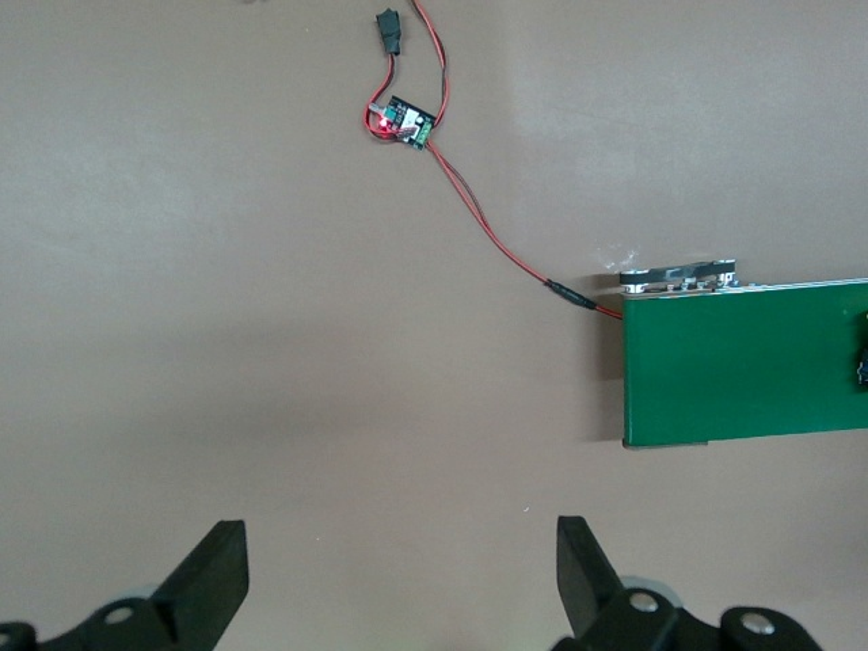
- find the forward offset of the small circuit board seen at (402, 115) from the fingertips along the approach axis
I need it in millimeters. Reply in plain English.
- The gripper's remaining advance to be level with the small circuit board seen at (402, 115) is 377 millimeters.
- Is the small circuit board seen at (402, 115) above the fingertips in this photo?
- Yes.
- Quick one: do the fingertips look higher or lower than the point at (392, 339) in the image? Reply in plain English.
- The fingertips are lower in the image.
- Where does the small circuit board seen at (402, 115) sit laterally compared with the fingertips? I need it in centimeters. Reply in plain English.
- Lining my fingers up with the small circuit board seen at (402, 115) takes a sideways move of 2.6 centimeters left.
